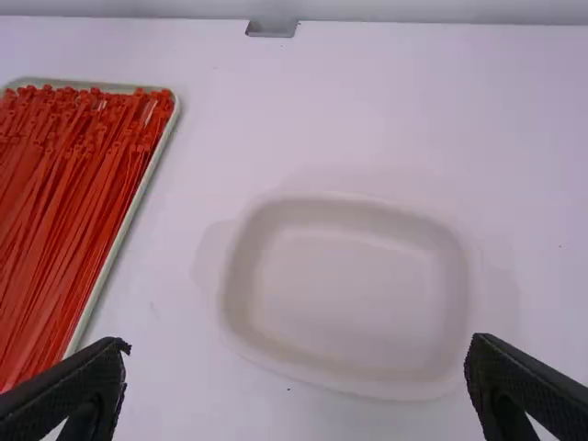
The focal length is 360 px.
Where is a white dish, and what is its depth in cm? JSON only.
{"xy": [347, 291], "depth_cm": 30.1}
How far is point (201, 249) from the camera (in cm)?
33.9
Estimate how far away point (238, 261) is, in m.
0.294
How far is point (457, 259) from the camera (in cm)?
27.3
